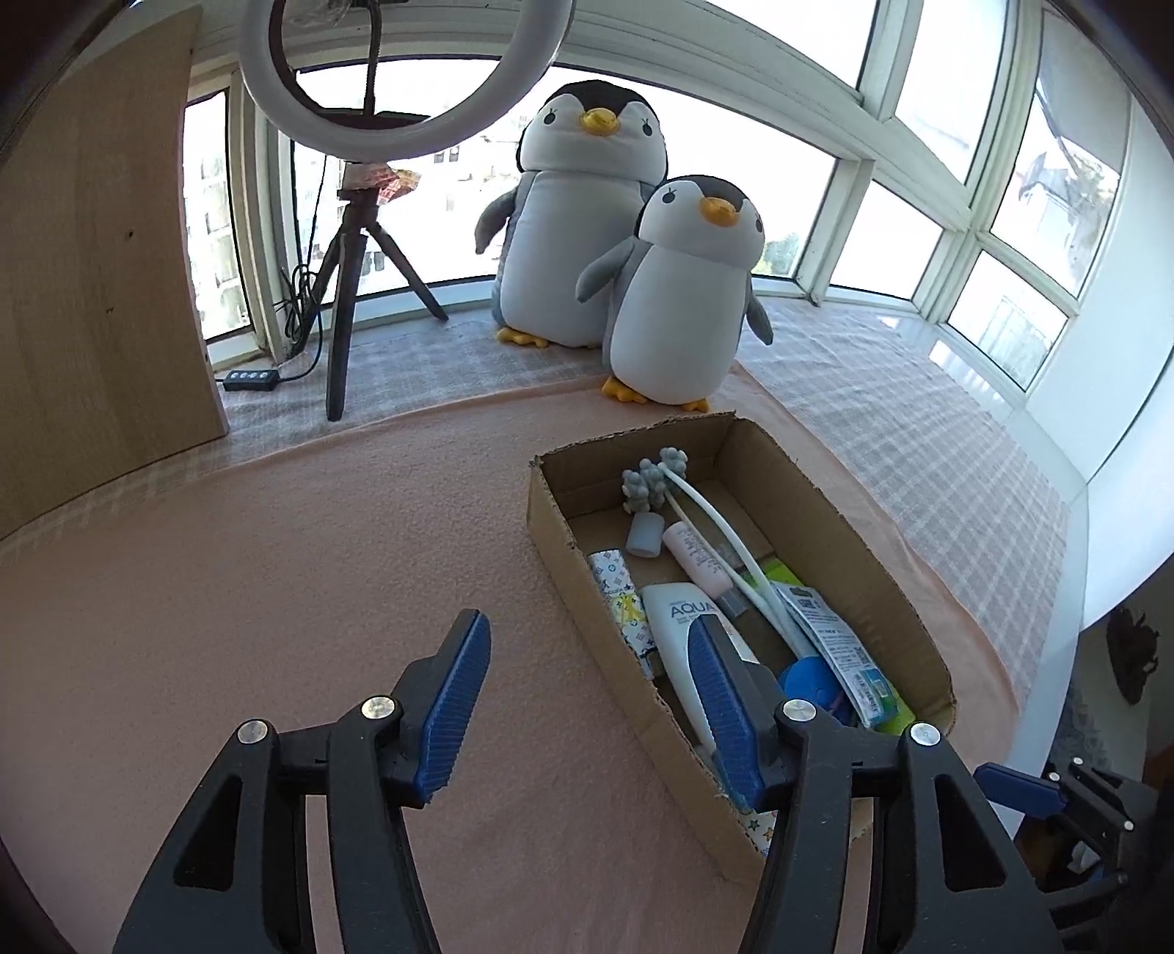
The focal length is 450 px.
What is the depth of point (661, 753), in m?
0.190
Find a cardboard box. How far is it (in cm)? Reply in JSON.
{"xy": [739, 468], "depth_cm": 32.8}
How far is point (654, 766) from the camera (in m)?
0.206
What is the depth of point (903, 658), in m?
0.225
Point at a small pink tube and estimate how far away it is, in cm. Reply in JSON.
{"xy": [682, 541], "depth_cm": 27.9}
